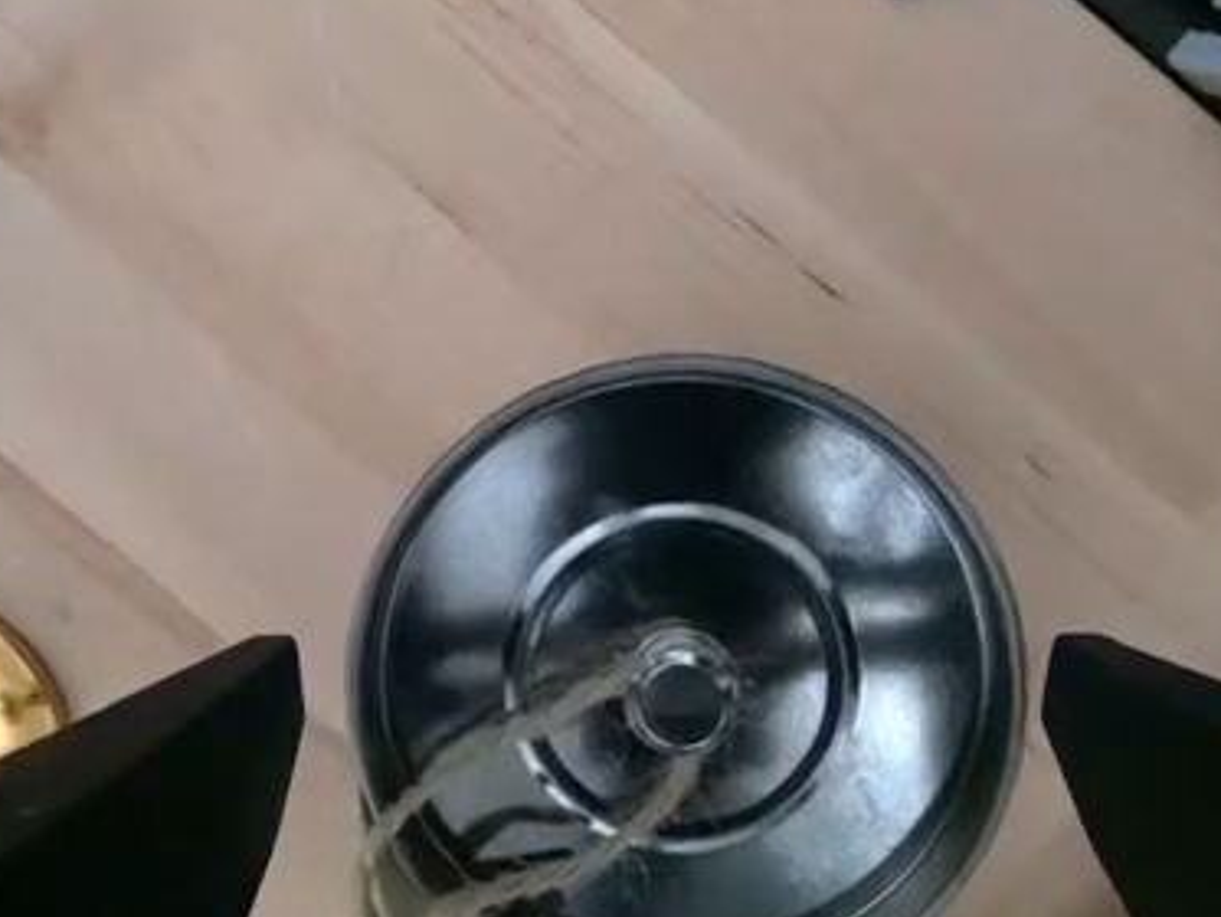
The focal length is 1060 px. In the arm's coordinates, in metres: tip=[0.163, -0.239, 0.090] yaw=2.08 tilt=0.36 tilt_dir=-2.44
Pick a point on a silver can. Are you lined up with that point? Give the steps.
Silver can: at (679, 679)
Spot straight below the gripper: (684, 675)
Offset right in the picture ≈ 0.000 m
Offset up in the picture ≈ -0.001 m
Picture right, in the arm's axes = (cos(yaw), sin(yaw)) = (cos(2.08), sin(2.08)) = (-0.487, 0.873)
Picture up, in the arm's axes = (-sin(yaw), cos(yaw)) = (-0.873, -0.487)
Move = offset right × picture right + offset up × picture up = 0.000 × (-0.487, 0.873) + (-0.001) × (-0.873, -0.487) = (0.001, 0.000) m
Goal = tip + move = (0.163, -0.239) + (0.001, 0.000) = (0.164, -0.239) m
Length of the move = √(0.001² + 0.000²) = 0.001 m
Lined up (within 0.02 m)? 0.001 < 0.02, so yes
